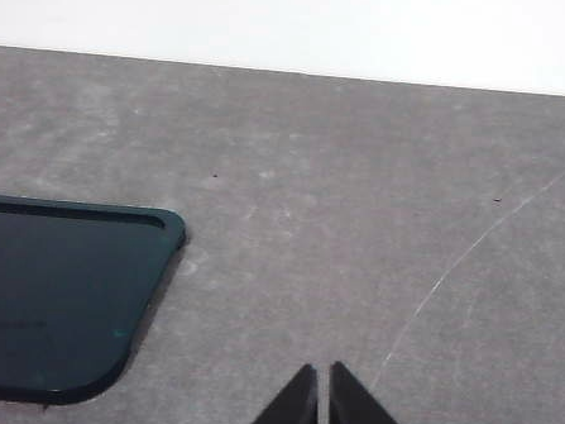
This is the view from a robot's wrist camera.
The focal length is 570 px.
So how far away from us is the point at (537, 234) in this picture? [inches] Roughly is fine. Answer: 16 in
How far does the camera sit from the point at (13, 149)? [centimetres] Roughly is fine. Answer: 48 cm
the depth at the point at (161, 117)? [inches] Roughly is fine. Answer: 22 in
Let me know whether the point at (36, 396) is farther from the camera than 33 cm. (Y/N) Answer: N
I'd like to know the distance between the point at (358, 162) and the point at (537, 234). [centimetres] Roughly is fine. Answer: 16 cm
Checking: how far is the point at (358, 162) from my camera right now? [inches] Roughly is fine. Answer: 19 in
